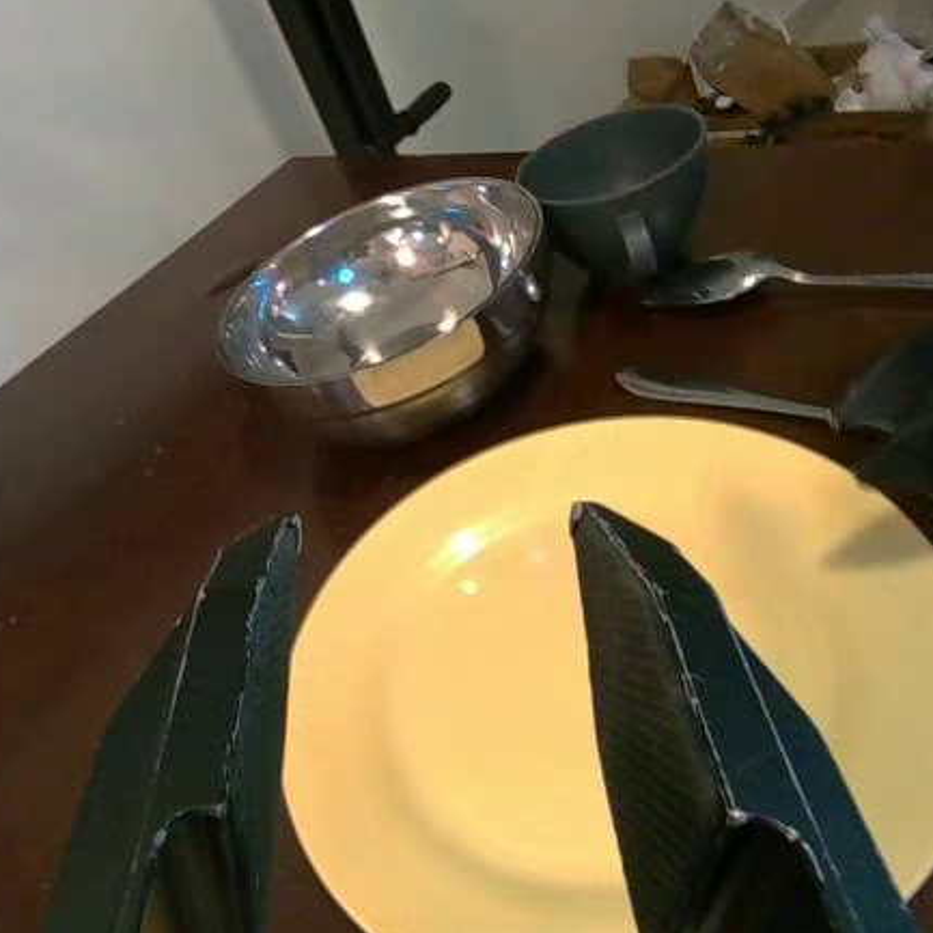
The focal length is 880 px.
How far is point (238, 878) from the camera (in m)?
0.069
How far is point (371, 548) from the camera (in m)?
0.341
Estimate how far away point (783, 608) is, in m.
0.261
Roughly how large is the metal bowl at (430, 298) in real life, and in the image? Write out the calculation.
True size ~ 13.9 cm
Endpoints: (258, 385), (539, 244)
Apparent size = sqrt((539 - 258)**2 + (385 - 244)**2) = 314 px
